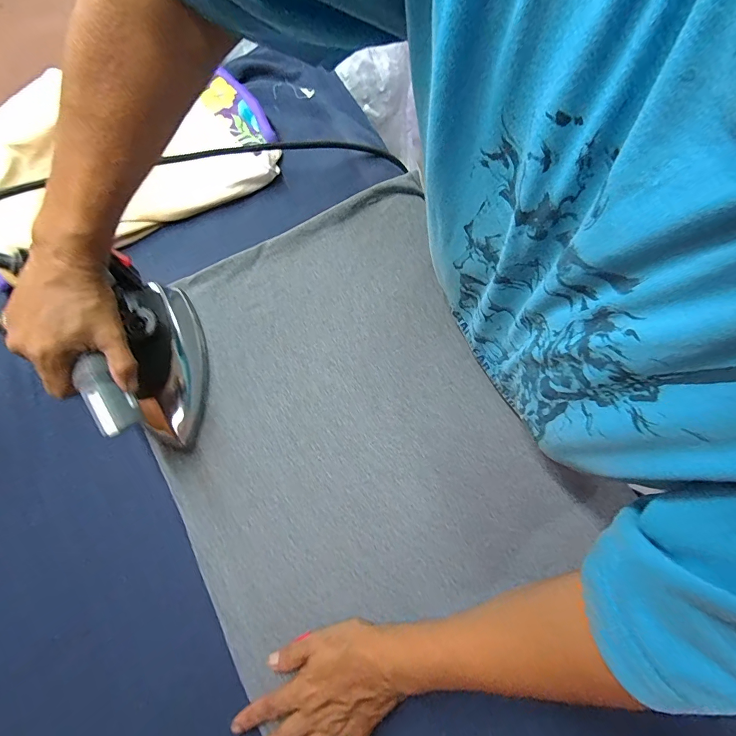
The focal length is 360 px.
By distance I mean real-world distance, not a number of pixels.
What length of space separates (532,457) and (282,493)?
0.262 meters

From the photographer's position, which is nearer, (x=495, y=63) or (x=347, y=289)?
(x=495, y=63)

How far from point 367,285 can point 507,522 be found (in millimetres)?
301

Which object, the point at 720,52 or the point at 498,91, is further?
the point at 498,91

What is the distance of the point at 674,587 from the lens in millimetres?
191

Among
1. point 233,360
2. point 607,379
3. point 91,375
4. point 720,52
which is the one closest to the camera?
point 720,52

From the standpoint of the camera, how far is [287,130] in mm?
500

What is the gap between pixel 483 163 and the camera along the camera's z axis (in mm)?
213

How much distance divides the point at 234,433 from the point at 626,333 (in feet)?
1.188

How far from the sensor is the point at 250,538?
36.6 centimetres

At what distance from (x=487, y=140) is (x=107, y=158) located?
0.249 m

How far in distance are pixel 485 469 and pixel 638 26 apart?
338mm

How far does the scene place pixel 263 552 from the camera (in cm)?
36.3

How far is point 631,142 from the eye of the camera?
5.72 inches

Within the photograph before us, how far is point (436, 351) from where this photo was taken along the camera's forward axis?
415 millimetres

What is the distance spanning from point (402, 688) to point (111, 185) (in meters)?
0.440

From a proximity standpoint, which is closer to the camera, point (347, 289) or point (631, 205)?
point (631, 205)

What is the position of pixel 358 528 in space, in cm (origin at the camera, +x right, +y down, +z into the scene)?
(-1.0, 16.2, 36.7)

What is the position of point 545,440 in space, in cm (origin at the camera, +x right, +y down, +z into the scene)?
(13.6, 5.5, 27.8)

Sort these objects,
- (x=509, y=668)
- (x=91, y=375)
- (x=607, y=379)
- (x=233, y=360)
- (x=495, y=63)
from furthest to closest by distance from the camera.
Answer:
(x=233, y=360) > (x=91, y=375) > (x=509, y=668) > (x=607, y=379) > (x=495, y=63)

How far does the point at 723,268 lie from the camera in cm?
13.4

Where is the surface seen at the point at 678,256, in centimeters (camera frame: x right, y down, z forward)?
(12.8, -4.6, 15.0)

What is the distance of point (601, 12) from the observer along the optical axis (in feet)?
0.429
